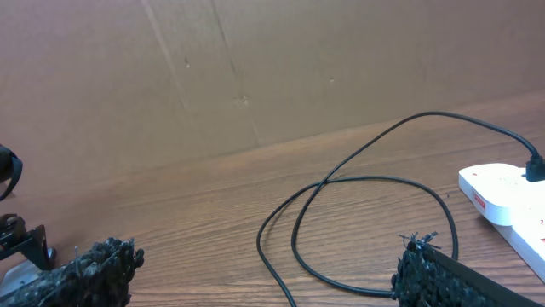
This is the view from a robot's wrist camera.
In which direction and by how much should the end effector translate sideways to align with the white power strip? 22.6 cm right, approximately.
In the direction the gripper is pointing, how far off is the white power strip? Around 15.1 cm forward.
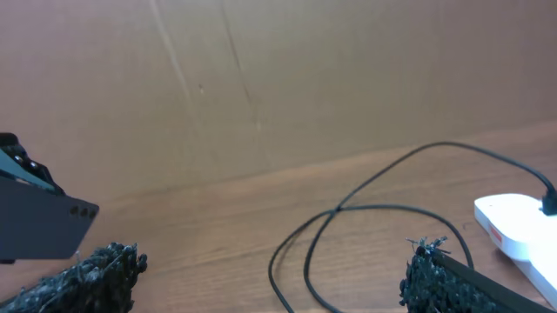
In which direction and by how much should the end effector translate sideways to align with the white power strip? 23.3 cm right, approximately.
In the direction the gripper is pointing, how far off is the white power strip? Around 14.3 cm forward.
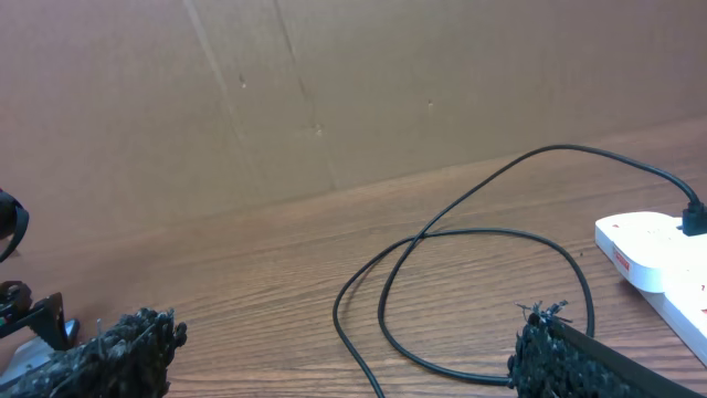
In which direction and by how much should the end effector translate sideways to align with the white power strip? 22.6 cm right, approximately.
In the direction the gripper is pointing, how far off is the white power strip? Around 14.9 cm forward.
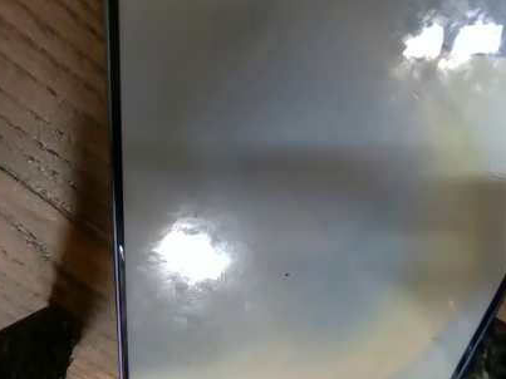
In which direction and by how much should the end effector translate sideways to align with the phone? 1.7 cm right, approximately.
